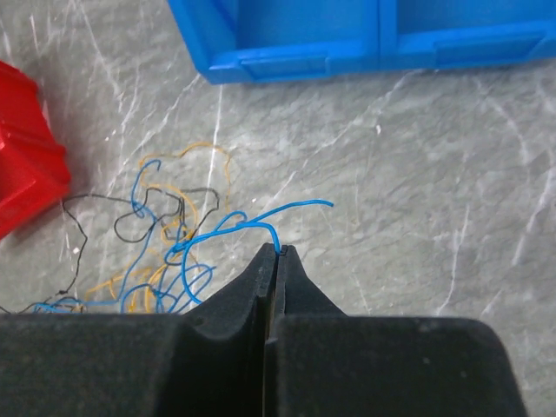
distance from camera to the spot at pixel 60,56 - 17.1in.
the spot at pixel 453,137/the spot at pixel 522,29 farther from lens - The spot at pixel 453,137.
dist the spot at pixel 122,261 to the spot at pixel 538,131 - 15.6in.
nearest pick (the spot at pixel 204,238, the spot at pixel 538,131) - The spot at pixel 538,131.
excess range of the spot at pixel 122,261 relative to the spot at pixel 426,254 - 3.0in.
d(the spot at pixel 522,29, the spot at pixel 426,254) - 7.1in.
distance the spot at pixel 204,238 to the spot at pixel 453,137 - 9.5in.
